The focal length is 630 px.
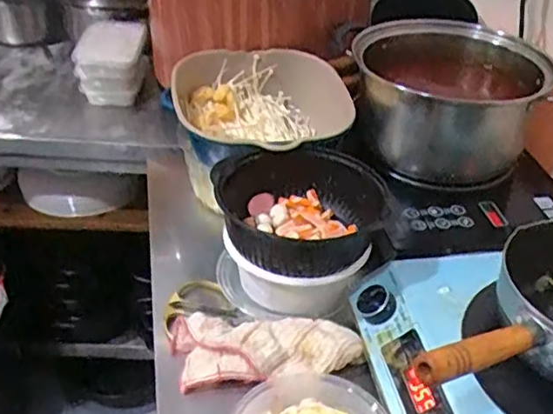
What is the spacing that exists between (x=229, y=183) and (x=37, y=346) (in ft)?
3.143

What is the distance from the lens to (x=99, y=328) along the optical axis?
4.779 ft

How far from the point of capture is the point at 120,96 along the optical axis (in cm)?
118.9

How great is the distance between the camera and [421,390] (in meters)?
0.599

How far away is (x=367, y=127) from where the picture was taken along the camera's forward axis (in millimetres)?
885

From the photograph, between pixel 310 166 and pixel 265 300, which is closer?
pixel 265 300

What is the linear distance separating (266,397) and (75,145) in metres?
0.657

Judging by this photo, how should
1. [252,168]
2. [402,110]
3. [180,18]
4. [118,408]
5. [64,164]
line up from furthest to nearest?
[118,408] > [64,164] > [180,18] > [402,110] > [252,168]

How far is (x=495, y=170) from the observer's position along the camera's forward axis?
34.73 inches

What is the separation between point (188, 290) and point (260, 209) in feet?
0.438

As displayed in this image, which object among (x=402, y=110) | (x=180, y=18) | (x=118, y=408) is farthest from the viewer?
(x=118, y=408)

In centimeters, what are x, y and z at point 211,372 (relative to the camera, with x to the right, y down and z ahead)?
(-6.7, 17.1, 65.2)

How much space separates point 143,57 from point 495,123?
62.9 cm

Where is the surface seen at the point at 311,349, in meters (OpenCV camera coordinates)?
(0.037, 0.152, 0.672)

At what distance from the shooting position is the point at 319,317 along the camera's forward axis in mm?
736

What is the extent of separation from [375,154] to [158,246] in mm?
351

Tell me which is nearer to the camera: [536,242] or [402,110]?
[536,242]

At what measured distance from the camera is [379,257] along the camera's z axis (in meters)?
0.717

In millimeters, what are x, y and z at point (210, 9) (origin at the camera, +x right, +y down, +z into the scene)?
(-99, -298, 950)

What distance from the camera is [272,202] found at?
0.787m

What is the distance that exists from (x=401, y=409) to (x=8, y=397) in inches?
51.12

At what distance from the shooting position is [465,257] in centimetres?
73.7

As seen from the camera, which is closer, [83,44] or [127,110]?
[83,44]
